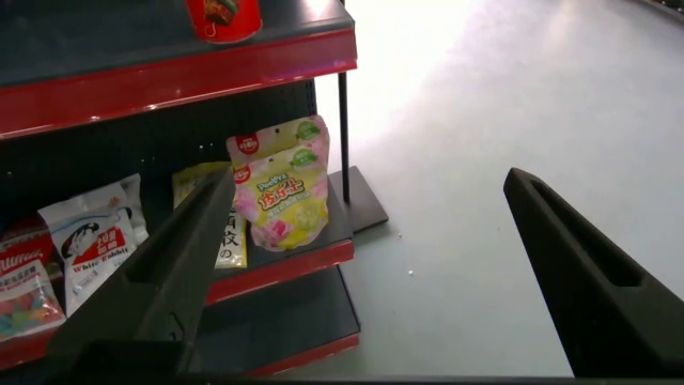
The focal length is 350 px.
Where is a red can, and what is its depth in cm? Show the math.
Pixel: (227, 19)
Edges: (192, 21), (261, 21)
Apparent size = 261 − 192 = 69 px
True size ≈ 6.2 cm
Depth = focal length × true size / apparent size = 350 × 6.2 / 69 = 31.4 cm
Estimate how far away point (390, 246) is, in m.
1.292
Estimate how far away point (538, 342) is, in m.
1.135
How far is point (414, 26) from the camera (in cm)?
210.8
